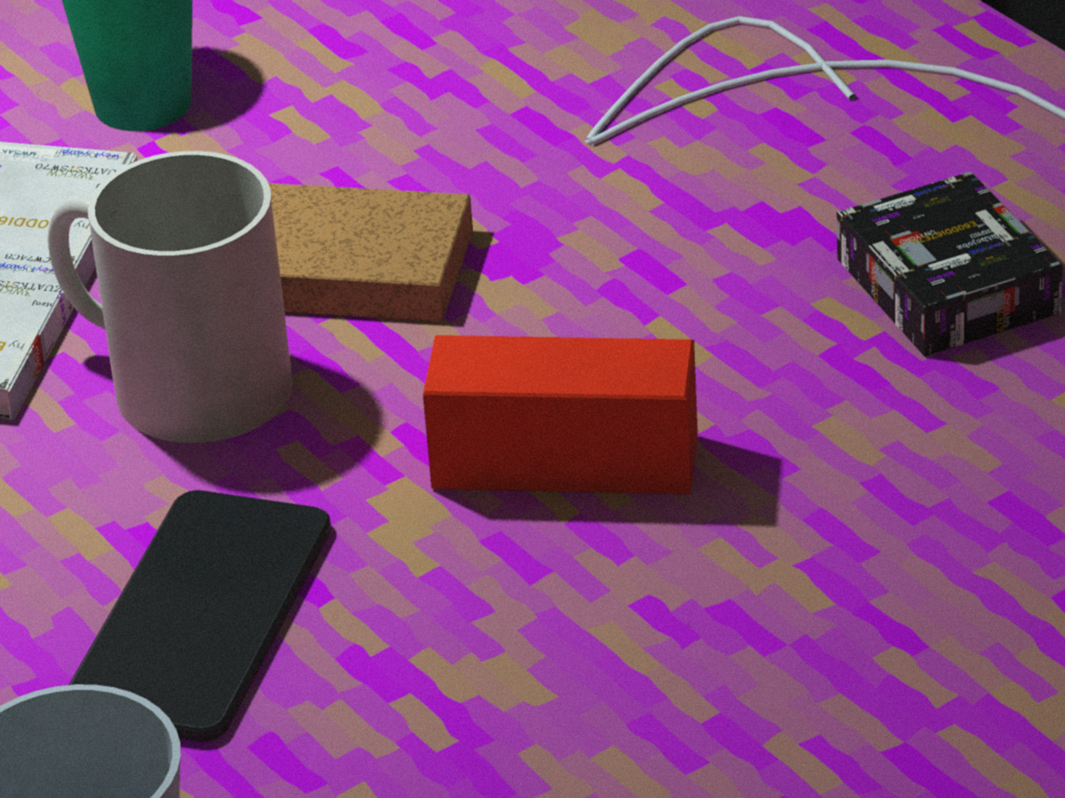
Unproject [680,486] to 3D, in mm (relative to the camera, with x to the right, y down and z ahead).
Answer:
(66, 39, 1765)

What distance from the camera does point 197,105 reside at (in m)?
2.045

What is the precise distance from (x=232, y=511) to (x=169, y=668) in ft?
0.350

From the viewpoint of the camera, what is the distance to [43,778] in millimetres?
1548

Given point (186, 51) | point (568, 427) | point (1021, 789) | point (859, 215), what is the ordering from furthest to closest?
point (186, 51)
point (859, 215)
point (568, 427)
point (1021, 789)

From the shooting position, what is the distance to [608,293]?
189.4 centimetres

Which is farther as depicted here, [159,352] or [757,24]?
[757,24]

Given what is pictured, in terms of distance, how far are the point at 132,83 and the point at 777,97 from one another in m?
0.327

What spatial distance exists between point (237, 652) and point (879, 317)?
368 mm

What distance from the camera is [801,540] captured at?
1.740m

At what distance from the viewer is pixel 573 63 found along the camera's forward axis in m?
2.057

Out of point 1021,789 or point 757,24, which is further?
point 757,24

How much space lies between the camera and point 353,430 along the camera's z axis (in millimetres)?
1820

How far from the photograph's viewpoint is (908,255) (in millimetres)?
1855

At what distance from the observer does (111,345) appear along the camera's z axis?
5.955 ft

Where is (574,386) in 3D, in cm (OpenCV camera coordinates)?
(1.9, -0.6, 174.6)

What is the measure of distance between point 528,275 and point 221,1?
31.2cm
